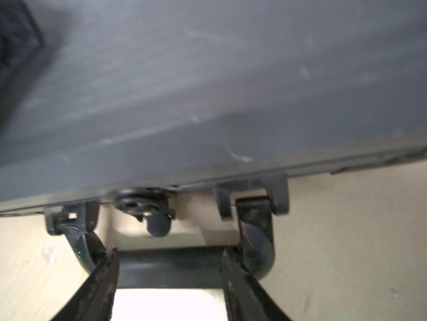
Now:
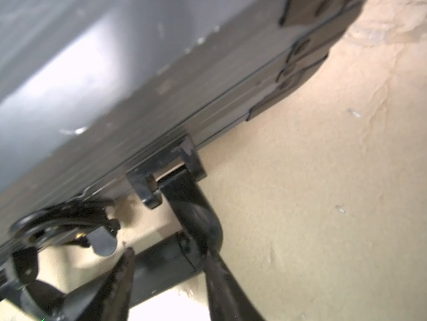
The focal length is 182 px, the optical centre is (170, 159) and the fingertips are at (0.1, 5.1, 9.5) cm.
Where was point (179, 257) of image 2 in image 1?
[215, 268]
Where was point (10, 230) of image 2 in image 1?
[110, 193]
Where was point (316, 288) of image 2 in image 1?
out of view
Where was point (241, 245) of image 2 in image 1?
[279, 280]
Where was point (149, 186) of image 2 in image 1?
[228, 203]
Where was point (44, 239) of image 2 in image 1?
[132, 209]
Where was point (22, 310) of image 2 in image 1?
[73, 249]
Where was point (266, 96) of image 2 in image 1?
[367, 163]
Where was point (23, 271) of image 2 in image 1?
[88, 220]
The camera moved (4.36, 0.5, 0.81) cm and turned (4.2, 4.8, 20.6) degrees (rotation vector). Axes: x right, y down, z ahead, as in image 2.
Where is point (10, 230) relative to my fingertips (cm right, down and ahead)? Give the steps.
In image 1: (110, 193)
Lens distortion: small
Corrected for the turn = (110, 193) rotated by (-4.2, -4.8, -20.6) degrees = (111, 231)
Shift in x = 111 - 10 = 101 px
Pixels from centre = 111 - 170 = -59 px
Depth = (focal length * move right - pixels from centre * move ahead) / shift = (182 * 4.36 - (-59) * 0.81) / 101 = (793.52 - (-47.79)) / 101 = 841.31 / 101 = 8.3 cm
Right of the camera ≈ -7.4 cm
Down from the camera ≈ 3.1 cm
From the fingertips = (right, down, depth) - fingertips = (-7.4, 3.1, 8.3) - (0.1, 5.1, 9.5) = (-7.5, -2.0, -1.2) cm
Would the fingertips close on that exact spot? no
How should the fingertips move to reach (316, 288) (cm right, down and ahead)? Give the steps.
In image 1: out of view, so can't triangulate
Estimated depth ≈ 10.5 cm
Right of the camera ≈ 8.5 cm
Down from the camera ≈ 7.0 cm
From the fingertips = (right, down, depth) - fingertips = (8.5, 7.0, 10.5) - (0.1, 5.1, 9.5) = (8.4, 1.9, 1.0) cm
Would the fingertips close on that exact spot? no
